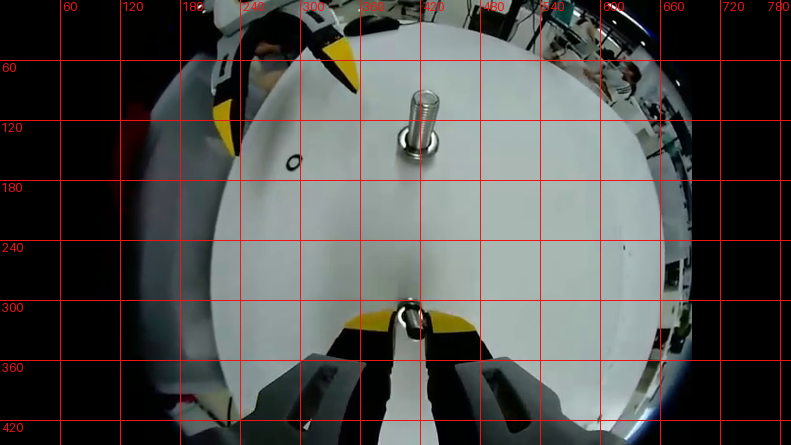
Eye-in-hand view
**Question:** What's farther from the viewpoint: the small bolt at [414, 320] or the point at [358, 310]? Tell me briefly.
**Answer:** Farther: the point at [358, 310]

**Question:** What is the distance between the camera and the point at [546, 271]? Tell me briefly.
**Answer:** About 152 mm from the camera.

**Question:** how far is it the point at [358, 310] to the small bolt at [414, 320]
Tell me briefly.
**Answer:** The distance is about 47 mm.

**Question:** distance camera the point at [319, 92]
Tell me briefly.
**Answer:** Roughly 189 mm from the viewpoint.

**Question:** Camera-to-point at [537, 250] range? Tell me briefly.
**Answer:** The camera is 156 mm from the point at [537, 250].

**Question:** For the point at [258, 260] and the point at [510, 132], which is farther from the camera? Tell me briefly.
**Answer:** The point at [510, 132], it's more distant.

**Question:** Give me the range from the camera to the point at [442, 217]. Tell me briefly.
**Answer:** That's 159 mm.

